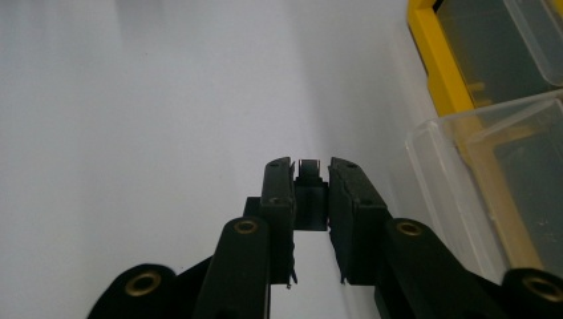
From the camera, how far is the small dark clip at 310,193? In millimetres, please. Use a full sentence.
The camera sees the small dark clip at 310,193 at a depth of 88 mm.
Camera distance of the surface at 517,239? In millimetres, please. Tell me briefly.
The depth of the surface at 517,239 is 204 mm.
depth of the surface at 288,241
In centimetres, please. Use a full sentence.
Along the camera's viewing axis, the surface at 288,241 is 7.3 cm out.
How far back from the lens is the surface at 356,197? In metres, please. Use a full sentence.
Seen from the camera, the surface at 356,197 lies at a depth of 0.074 m.
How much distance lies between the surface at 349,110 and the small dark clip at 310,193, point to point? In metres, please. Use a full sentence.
Measured point to point, the surface at 349,110 and the small dark clip at 310,193 are 0.178 m apart.
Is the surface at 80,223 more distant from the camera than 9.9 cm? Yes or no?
Yes.
